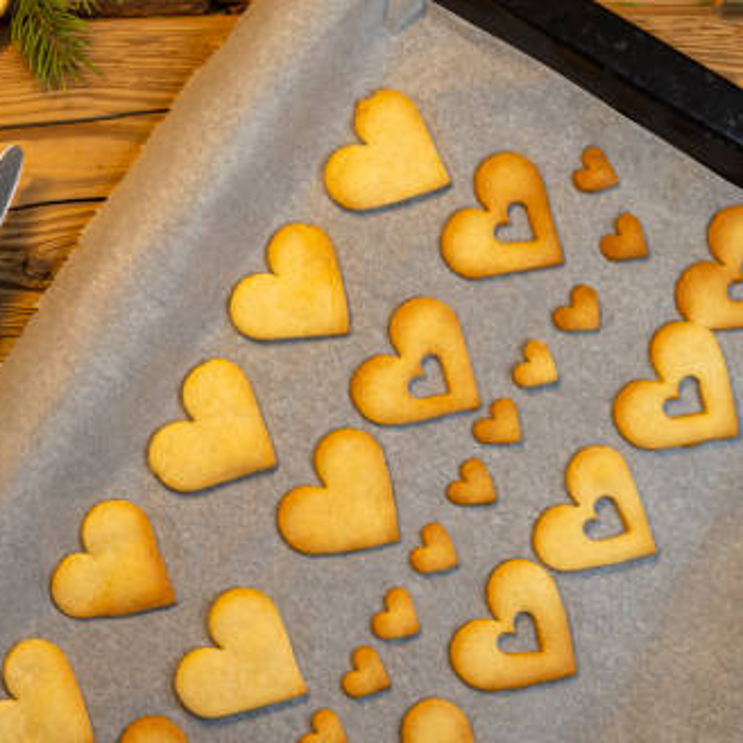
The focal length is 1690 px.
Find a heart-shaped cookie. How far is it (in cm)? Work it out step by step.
Location: (211, 431)
Edges: (180, 490), (243, 372)
Size in pixels = √((243 - 180)² + (490 - 372)²) = 134 px
Real size ≈ 5.5 cm
Depth = focal length · real size / size in pixels = 1690 · 5.5 / 134 = 69.4 cm
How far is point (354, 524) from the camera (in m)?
0.694
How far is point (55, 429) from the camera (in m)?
0.672
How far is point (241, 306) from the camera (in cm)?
70.3
